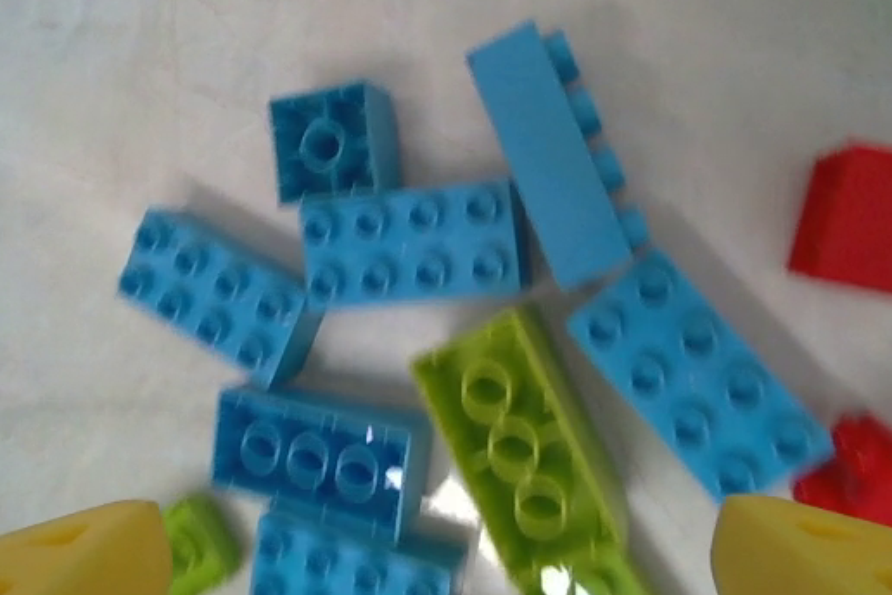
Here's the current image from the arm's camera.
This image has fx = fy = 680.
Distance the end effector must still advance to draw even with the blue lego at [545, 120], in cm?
The approach depth from the fingertips to the blue lego at [545, 120] is about 9.7 centimeters.
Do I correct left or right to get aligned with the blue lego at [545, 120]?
Horizontally, the blue lego at [545, 120] is offset from the gripper to the right.
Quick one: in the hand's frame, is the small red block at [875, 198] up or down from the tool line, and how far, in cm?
For the arm to point straight at the small red block at [875, 198], its up/down shift in the end effector's frame is 2.4 centimeters up.
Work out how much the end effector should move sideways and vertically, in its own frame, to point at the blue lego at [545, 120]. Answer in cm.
The sideways and vertical offset from the gripper's axis to the blue lego at [545, 120] is 2.7 centimeters right and 3.4 centimeters up.
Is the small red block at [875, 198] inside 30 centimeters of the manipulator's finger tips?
Yep
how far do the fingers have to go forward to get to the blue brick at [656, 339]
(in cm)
The gripper's remaining advance to be level with the blue brick at [656, 339] is 8.0 centimeters.
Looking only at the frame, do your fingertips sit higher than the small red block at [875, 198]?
Nope.
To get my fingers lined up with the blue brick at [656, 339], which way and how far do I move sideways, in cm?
The sideways correction needed to align the end effector with the blue brick at [656, 339] is 5.6 centimeters right.
